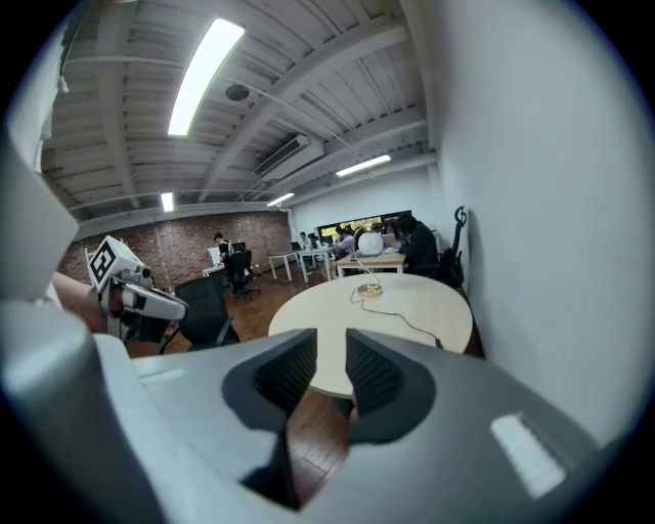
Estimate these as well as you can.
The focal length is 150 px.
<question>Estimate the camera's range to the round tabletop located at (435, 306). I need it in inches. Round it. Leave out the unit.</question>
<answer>24</answer>
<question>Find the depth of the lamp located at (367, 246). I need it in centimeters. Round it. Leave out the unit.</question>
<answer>77</answer>
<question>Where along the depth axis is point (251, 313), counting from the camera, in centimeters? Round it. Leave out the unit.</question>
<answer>251</answer>
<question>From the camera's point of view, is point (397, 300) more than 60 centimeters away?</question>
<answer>Yes.</answer>
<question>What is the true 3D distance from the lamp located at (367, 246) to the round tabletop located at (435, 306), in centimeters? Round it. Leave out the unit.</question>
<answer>43</answer>
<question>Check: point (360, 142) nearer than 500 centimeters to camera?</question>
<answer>Yes.</answer>
